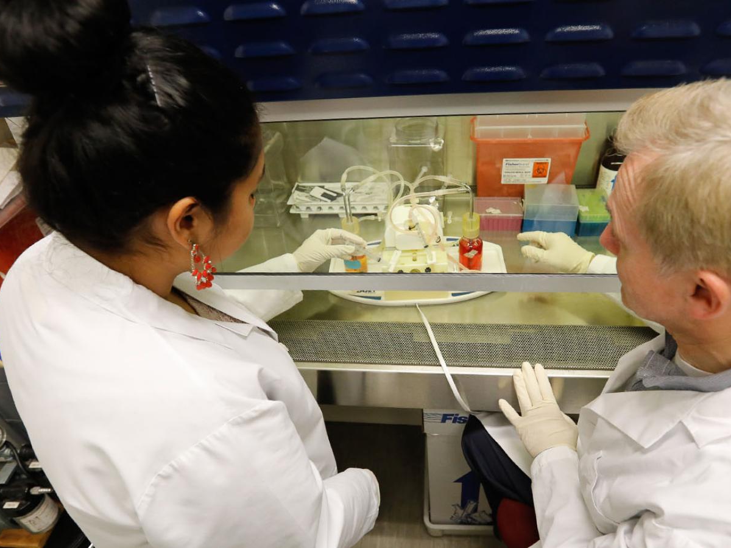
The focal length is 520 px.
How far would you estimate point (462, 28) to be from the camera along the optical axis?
89 cm

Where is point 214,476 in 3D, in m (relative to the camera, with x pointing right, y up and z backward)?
(-0.21, -0.27, -0.69)

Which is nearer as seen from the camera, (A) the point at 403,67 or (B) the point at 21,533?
(A) the point at 403,67

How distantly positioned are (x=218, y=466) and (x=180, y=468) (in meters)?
0.05

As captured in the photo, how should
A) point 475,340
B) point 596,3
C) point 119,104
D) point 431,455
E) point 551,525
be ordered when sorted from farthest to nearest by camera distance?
1. point 431,455
2. point 475,340
3. point 551,525
4. point 596,3
5. point 119,104

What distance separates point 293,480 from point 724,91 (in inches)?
31.5

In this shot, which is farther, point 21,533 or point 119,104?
point 21,533

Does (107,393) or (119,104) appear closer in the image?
(119,104)

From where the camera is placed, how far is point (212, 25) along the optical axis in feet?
3.00

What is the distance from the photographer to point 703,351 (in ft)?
2.78

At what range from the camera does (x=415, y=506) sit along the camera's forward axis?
1.95 metres

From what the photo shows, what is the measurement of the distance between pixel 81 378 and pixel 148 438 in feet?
0.43

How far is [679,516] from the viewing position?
76 centimetres

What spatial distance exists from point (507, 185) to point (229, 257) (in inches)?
29.3

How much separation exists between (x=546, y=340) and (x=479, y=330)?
0.16 m

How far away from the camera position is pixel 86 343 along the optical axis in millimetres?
703

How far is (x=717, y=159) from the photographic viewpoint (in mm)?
646

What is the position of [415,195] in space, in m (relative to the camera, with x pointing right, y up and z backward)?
(0.13, 0.21, -1.40)

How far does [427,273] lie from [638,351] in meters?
0.45

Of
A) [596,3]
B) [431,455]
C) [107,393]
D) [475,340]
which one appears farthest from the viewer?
[431,455]

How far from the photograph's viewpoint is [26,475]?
1.45 m

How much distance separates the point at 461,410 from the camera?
133 centimetres

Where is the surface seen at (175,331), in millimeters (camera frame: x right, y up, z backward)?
(-291, -88, -773)
